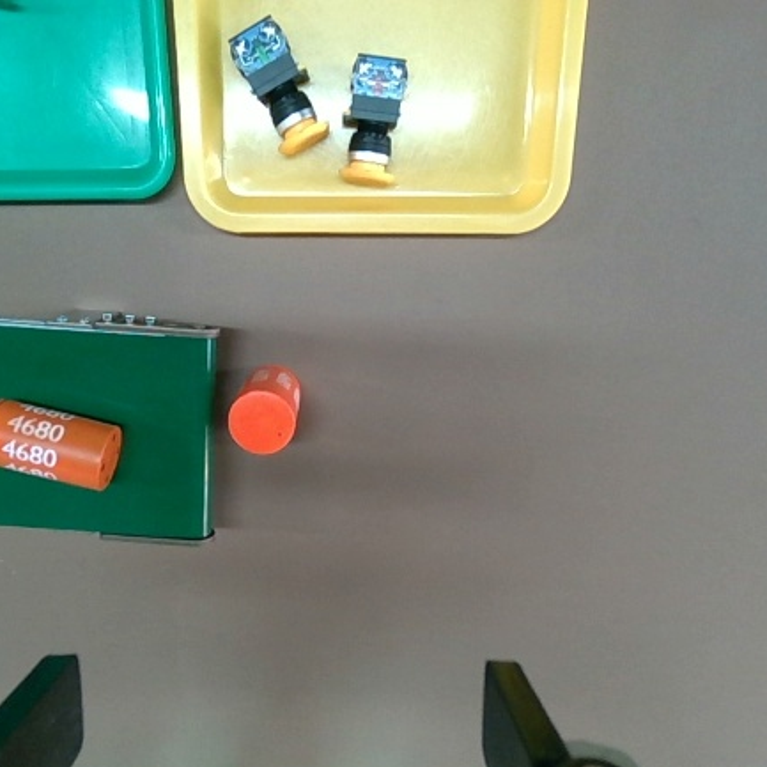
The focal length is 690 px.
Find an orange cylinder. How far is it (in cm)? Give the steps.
Location: (64, 447)
Endpoints: (41, 477), (57, 412)
Size in pixels = √((57 − 41)² + (477 − 412)²) = 67 px
Real size ≈ 4.6 cm
Depth = focal length × real size ÷ size in pixels = 690 × 4.6 ÷ 67 = 47.4 cm
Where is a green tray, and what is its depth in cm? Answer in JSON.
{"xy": [39, 101], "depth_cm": 47.8}
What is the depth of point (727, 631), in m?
0.605
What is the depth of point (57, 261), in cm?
51.3
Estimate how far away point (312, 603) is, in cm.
59.9
